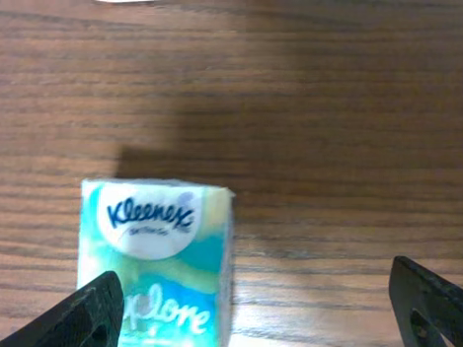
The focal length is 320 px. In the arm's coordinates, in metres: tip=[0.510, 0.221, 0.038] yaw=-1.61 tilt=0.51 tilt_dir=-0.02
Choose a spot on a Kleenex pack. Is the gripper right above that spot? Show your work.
Kleenex pack: at (155, 261)
Spot straight below the gripper: (246, 267)
Error right in the image: about -0.029 m
Error up in the image: about 0.008 m
Image right, in the arm's axes = (cos(yaw), sin(yaw)) = (cos(-1.61), sin(-1.61)) = (-0.039, -0.999)
Image up, in the arm's axes = (-sin(yaw), cos(yaw)) = (0.999, -0.039)
Move = error right * image right + error up * image up = -0.029 * (-0.039, -0.999) + 0.008 * (0.999, -0.039) = (0.009, 0.029) m
Goal = tip + move = (0.510, 0.221) + (0.009, 0.029) = (0.519, 0.250) m
Distance to move = sqrt(0.009^2 + 0.029^2) = 0.030 m
Lined up (within 0.02 m)? 0.030 >= 0.02, so no
